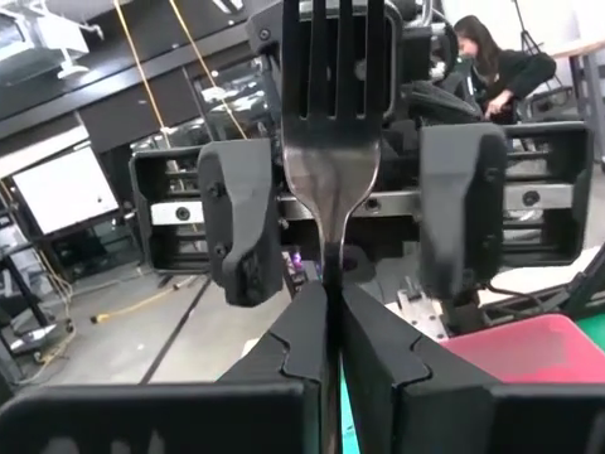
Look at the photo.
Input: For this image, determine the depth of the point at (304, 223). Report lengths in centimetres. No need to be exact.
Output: Around 18 cm.
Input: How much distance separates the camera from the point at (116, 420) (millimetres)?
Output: Around 35 mm.
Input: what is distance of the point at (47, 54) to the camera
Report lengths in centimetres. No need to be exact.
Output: Around 413 cm.
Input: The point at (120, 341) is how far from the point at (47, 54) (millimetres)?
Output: Around 3041 mm.
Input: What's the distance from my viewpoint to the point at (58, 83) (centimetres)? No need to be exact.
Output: Around 450 cm.
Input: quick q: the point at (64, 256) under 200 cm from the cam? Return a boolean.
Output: False
